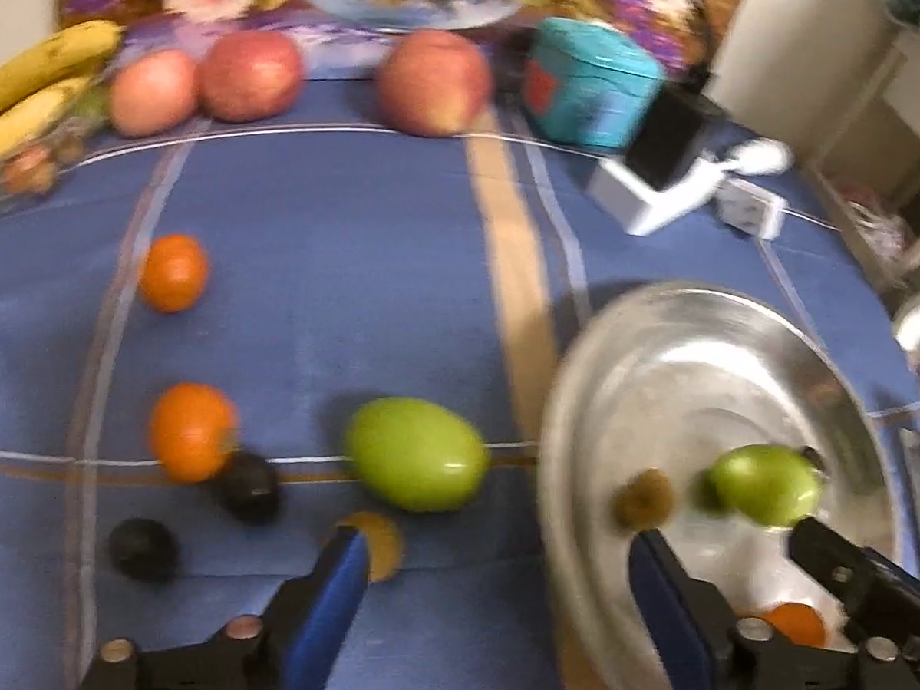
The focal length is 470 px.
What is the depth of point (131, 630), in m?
0.125
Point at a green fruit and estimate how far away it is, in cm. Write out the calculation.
Position in the image: (410, 451)
Edge pixels: (350, 422), (478, 486)
Size in pixels = √((478 − 350)² + (486 − 422)²) = 143 px
Real size ≈ 5.0 cm
Depth = focal length × real size ÷ size in pixels = 470 × 5.0 ÷ 143 = 16.4 cm
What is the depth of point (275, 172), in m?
0.231
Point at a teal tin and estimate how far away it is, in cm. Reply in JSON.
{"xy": [590, 84], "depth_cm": 26.2}
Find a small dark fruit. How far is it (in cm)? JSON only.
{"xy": [142, 545], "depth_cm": 12.5}
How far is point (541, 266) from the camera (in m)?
0.237
